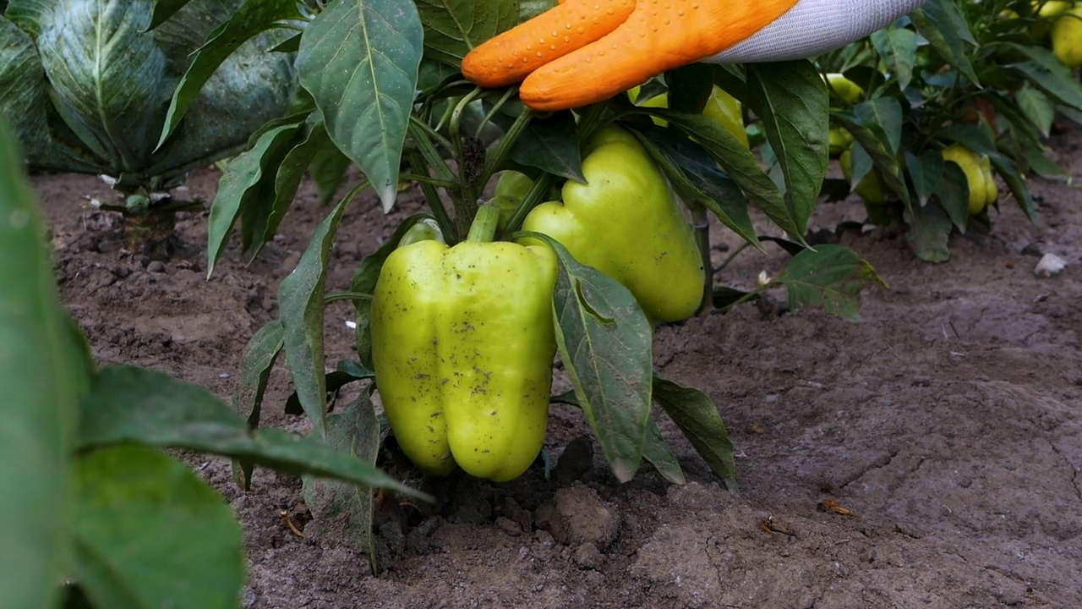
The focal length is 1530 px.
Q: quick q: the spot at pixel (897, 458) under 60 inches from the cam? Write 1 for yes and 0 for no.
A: 1
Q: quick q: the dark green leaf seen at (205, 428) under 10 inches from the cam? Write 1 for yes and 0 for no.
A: 0
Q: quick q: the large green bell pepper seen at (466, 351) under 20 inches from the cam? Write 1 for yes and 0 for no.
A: 0
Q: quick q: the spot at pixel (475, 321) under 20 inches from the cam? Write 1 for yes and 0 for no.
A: 0
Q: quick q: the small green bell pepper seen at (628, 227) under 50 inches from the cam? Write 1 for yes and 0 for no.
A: 1
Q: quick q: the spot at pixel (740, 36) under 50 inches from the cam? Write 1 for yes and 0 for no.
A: 1
